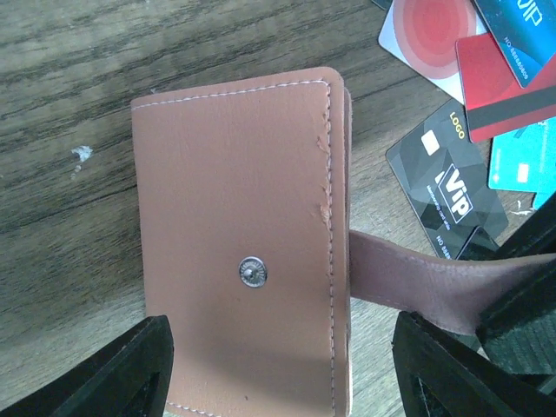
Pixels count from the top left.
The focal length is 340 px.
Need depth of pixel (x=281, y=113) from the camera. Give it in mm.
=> Around 91 millimetres.
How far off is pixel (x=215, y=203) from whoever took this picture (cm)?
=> 10.2 centimetres, roughly.
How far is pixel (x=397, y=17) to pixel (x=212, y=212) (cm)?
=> ~13.1 centimetres
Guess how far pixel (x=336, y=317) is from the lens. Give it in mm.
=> I'd estimate 90 millimetres.
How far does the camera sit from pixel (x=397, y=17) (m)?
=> Maybe 0.159 metres.
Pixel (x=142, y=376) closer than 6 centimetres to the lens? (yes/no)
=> no
